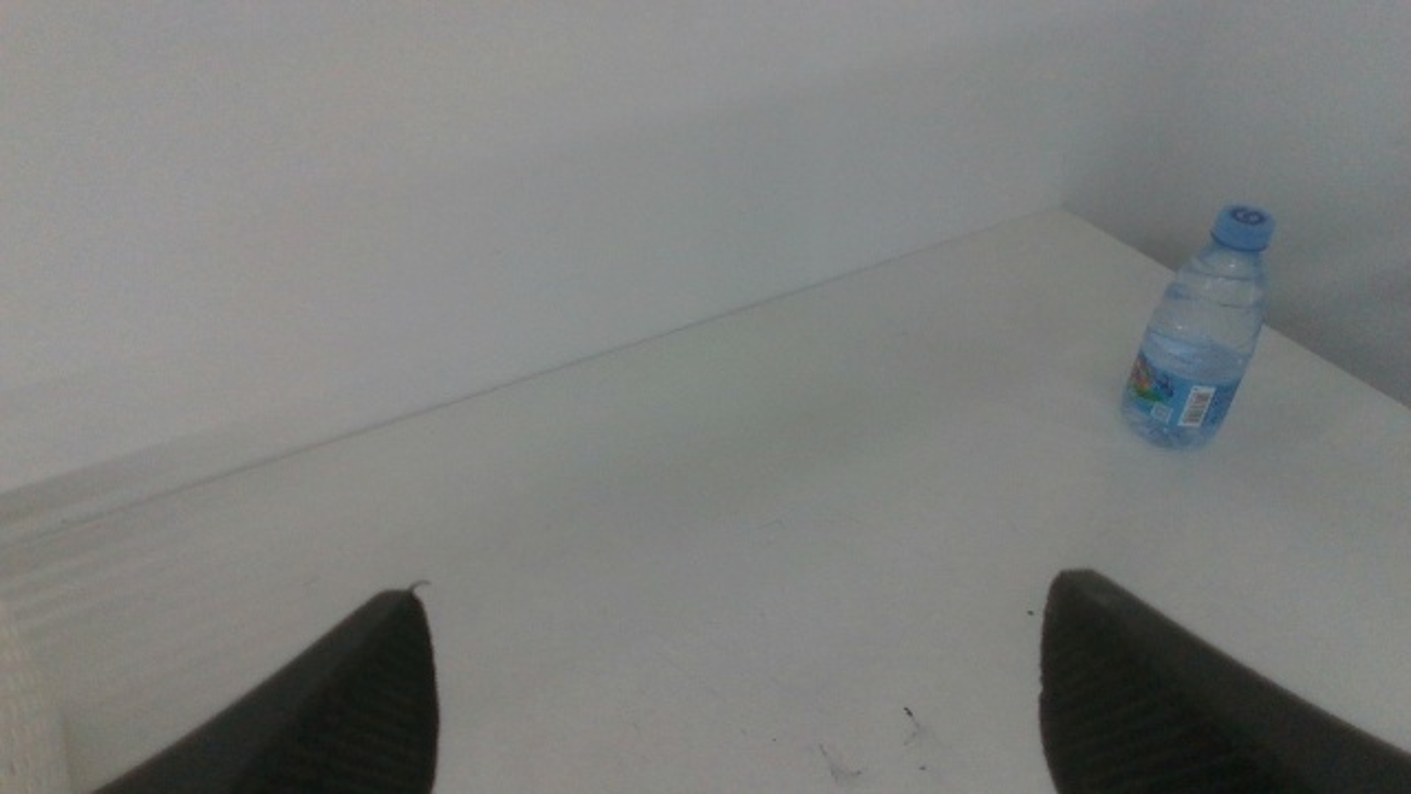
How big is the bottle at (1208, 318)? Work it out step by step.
Physical size: about 16.1 cm
Edges: (1155, 444), (1255, 208)
Size in pixels = sqrt((1255 - 1155)^2 + (444 - 208)^2) = 256 px
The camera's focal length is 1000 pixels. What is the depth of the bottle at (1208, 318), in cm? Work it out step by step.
Distance = focal length * physical size / size in pixels = 1000 * 16.1 / 256 = 62.9 cm
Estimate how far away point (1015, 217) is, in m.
0.895
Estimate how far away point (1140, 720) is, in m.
0.094
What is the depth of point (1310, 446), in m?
0.667
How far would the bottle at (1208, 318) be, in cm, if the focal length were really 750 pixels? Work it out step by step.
Distance = focal length * physical size / size in pixels = 750 * 16.1 / 256 = 47.2 cm
